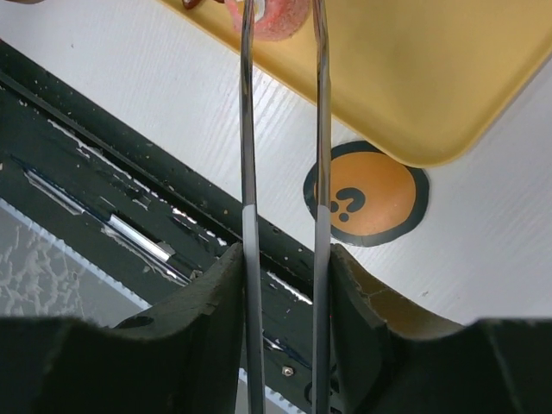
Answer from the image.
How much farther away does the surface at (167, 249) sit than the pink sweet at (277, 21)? 121 mm.
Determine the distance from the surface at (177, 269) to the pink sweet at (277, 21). 235 mm.
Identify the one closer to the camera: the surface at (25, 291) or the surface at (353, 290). The surface at (353, 290).
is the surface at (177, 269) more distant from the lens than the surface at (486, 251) Yes.
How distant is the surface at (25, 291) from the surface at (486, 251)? 483 mm.
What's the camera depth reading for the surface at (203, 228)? 336 mm.
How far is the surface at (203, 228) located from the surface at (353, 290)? 255 mm.
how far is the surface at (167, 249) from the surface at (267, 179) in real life 126 mm.
